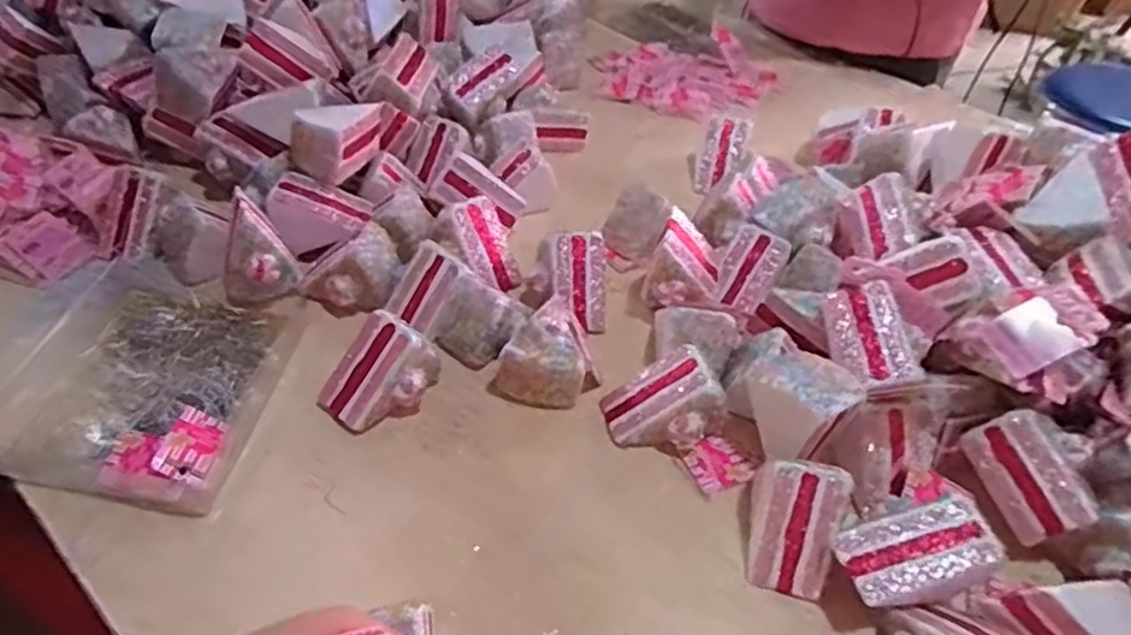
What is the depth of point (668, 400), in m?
0.515
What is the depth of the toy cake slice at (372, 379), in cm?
54.7
